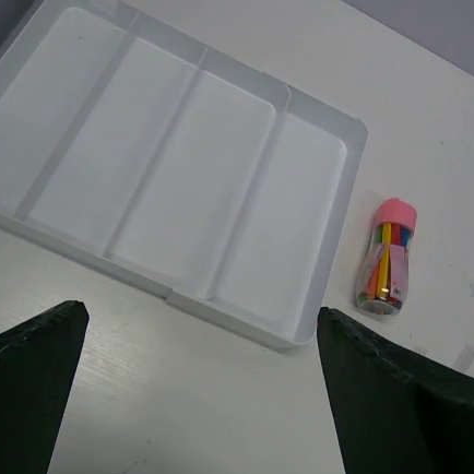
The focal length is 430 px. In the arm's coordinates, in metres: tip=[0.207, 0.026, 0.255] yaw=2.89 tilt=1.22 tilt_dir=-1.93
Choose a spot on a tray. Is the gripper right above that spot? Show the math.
Tray: pixel (118, 142)
Where the gripper would land: (130, 371)
Error right in the picture ≈ -0.028 m
Error up in the picture ≈ 0.223 m
Picture right, in the arm's axes = (cos(yaw), sin(yaw)) = (cos(2.89), sin(2.89)) = (-0.969, 0.249)
Picture up, in the arm's axes = (-sin(yaw), cos(yaw)) = (-0.249, -0.969)
Move = error right · picture right + error up · picture up = -0.028 · (-0.969, 0.249) + 0.223 · (-0.249, -0.969) = (-0.028, -0.223) m
Goal = tip + move = (0.207, 0.026) + (-0.028, -0.223) = (0.179, -0.197) m
Distance to move = √((-0.028)² + (-0.223)²) = 0.225 m
Lined up (within 0.02 m)? 0.225 ≥ 0.02, so no
